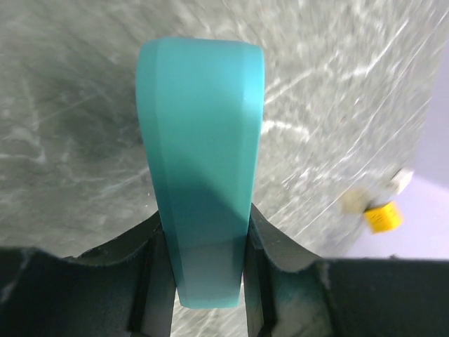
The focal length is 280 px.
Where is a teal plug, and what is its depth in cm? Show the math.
Position in the image: (202, 154)
Endpoints: (151, 173), (255, 173)
Apparent size = 255 - 151 = 104 px
Actual size ~ 2.9 cm
Distance = focal length * actual size / apparent size = 280 * 2.9 / 104 = 7.8 cm
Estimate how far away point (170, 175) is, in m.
0.077
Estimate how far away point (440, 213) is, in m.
0.824
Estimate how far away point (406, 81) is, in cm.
47.0
